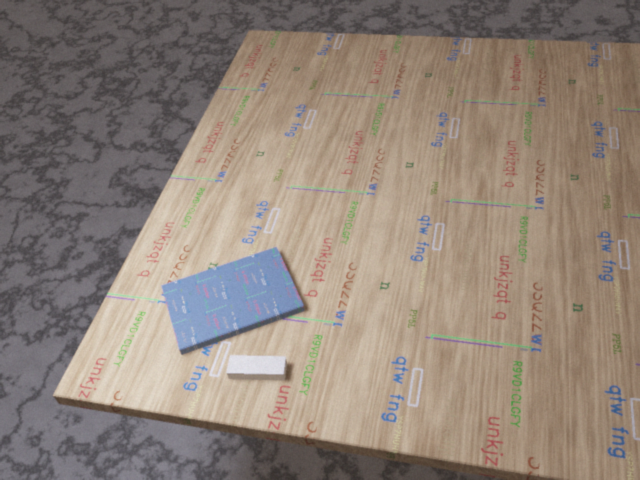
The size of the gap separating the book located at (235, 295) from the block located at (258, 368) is 46 millimeters.
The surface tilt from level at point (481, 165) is 0 deg.
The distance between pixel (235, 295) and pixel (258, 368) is 155 millimeters.
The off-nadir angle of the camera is 43 deg.
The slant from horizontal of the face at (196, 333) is 0 deg.
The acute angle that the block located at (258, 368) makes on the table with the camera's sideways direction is 5 deg.
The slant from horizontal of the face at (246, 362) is 0 deg.
